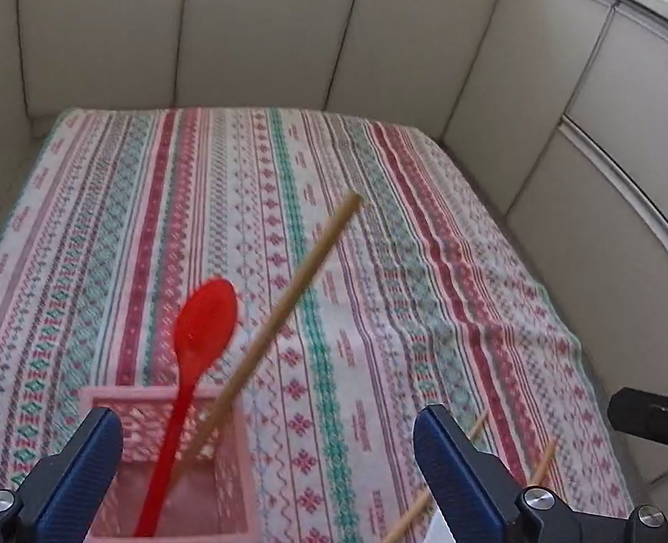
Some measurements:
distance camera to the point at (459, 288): 464 millimeters.
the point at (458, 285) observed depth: 467 millimeters.
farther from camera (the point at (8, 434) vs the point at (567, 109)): The point at (567, 109).
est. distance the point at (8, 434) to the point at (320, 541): 225 millimeters.
